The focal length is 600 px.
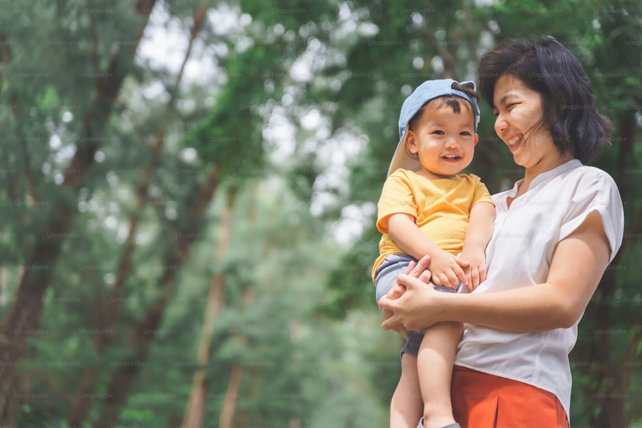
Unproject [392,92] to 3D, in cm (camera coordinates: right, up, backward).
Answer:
(123, 210, -1027)

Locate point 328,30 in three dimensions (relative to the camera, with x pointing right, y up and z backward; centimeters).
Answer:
(11, 276, -897)

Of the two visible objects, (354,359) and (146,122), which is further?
(354,359)

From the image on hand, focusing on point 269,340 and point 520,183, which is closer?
point 520,183

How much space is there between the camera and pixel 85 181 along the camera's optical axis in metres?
8.71

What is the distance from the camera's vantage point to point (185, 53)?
37.6 feet

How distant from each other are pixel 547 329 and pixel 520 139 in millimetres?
624

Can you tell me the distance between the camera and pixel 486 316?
66.6 inches

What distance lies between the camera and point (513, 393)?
1694 mm

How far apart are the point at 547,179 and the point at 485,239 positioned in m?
0.27

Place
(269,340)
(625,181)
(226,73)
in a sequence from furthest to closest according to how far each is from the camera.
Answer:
(269,340)
(226,73)
(625,181)

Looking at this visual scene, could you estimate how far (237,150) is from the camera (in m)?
9.02

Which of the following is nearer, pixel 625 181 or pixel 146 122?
pixel 625 181

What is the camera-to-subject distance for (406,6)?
24.2 ft

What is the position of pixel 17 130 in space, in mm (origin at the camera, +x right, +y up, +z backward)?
(-3734, 1027, -7355)

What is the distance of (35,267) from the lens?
8.13 meters

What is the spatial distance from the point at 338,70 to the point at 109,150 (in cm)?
386

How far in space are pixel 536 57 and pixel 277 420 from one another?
799 inches

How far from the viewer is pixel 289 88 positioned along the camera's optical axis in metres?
10.3

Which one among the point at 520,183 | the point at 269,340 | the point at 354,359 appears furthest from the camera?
the point at 354,359

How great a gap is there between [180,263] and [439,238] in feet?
34.4

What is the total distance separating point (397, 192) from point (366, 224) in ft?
28.3

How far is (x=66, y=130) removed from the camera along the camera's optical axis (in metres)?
8.41
